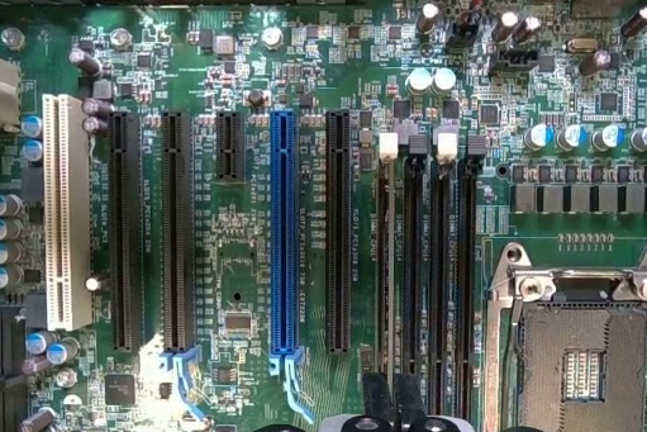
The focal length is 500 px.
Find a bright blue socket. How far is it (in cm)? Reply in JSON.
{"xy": [282, 242], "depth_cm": 18.8}
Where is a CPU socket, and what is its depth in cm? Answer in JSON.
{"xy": [585, 369], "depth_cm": 19.2}
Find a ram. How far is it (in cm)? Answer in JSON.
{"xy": [385, 269], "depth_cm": 19.1}
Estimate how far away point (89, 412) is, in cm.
19.5
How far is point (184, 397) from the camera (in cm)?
18.1
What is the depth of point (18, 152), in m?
0.190
